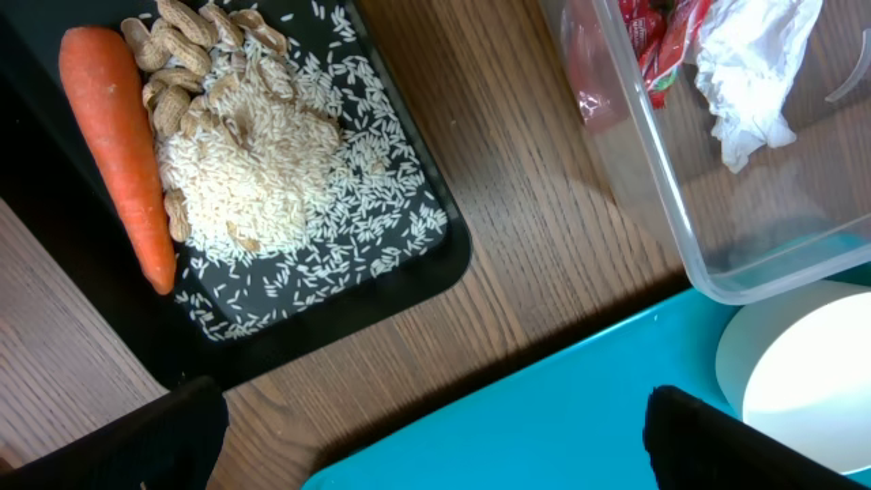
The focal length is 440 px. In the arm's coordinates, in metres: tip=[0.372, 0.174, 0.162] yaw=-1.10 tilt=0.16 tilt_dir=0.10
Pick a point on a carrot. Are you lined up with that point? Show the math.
Carrot: pixel (101, 80)
Going straight down, the gripper lands at: (419, 218)
Gap right in the picture ≈ -0.144 m
Gap up in the picture ≈ 0.071 m
Picture right, in the arm's axes = (cos(yaw), sin(yaw)) = (cos(-1.10), sin(-1.10)) = (0.454, -0.891)
Picture up, in the arm's axes = (-sin(yaw), cos(yaw)) = (0.891, 0.454)
Move = gap right × picture right + gap up × picture up = -0.144 × (0.454, -0.891) + 0.071 × (0.891, 0.454) = (-0.002, 0.161) m
Goal = tip + move = (0.372, 0.174) + (-0.002, 0.161) = (0.370, 0.335) m
Length of the move = √((-0.002)² + 0.161²) = 0.161 m
Lined up (within 0.02 m)? 0.161 ≥ 0.02, so no
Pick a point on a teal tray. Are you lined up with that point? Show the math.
Teal tray: pixel (542, 433)
Going straight down, the gripper lands at: (419, 218)
Gap right in the picture ≈ 0.085 m
Gap up in the picture ≈ -0.153 m
Picture right, in the arm's axes = (cos(yaw), sin(yaw)) = (cos(-1.10), sin(-1.10)) = (0.454, -0.891)
Picture up, in the arm's axes = (-sin(yaw), cos(yaw)) = (0.891, 0.454)
Move = gap right × picture right + gap up × picture up = 0.085 × (0.454, -0.891) + (-0.153) × (0.891, 0.454) = (-0.098, -0.145) m
Goal = tip + move = (0.372, 0.174) + (-0.098, -0.145) = (0.274, 0.029) m
Length of the move = √((-0.098)² + (-0.145)²) = 0.175 m
Lined up (within 0.02 m)? 0.175 ≥ 0.02, so no
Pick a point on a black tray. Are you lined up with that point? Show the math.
Black tray: pixel (52, 191)
Going straight down, the gripper lands at: (419, 218)
Gap right in the picture ≈ -0.188 m
Gap up in the picture ≈ 0.018 m
Picture right, in the arm's axes = (cos(yaw), sin(yaw)) = (cos(-1.10), sin(-1.10)) = (0.454, -0.891)
Picture up, in the arm's axes = (-sin(yaw), cos(yaw)) = (0.891, 0.454)
Move = gap right × picture right + gap up × picture up = -0.188 × (0.454, -0.891) + 0.018 × (0.891, 0.454) = (-0.069, 0.176) m
Goal = tip + move = (0.372, 0.174) + (-0.069, 0.176) = (0.303, 0.350) m
Length of the move = √((-0.069)² + 0.176²) = 0.189 m
Lined up (within 0.02 m)? 0.189 ≥ 0.02, so no
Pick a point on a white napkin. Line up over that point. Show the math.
White napkin: pixel (754, 31)
Going straight down, the gripper lands at: (419, 218)
Gap right in the picture ≈ 0.155 m
Gap up in the picture ≈ 0.096 m
Picture right, in the arm's axes = (cos(yaw), sin(yaw)) = (cos(-1.10), sin(-1.10)) = (0.454, -0.891)
Picture up, in the arm's axes = (-sin(yaw), cos(yaw)) = (0.891, 0.454)
Move = gap right × picture right + gap up × picture up = 0.155 × (0.454, -0.891) + 0.096 × (0.891, 0.454) = (0.156, -0.095) m
Goal = tip + move = (0.372, 0.174) + (0.156, -0.095) = (0.528, 0.079) m
Length of the move = √(0.156² + (-0.095)²) = 0.183 m
Lined up already (within 0.02 m)? 0.183 ≥ 0.02, so no
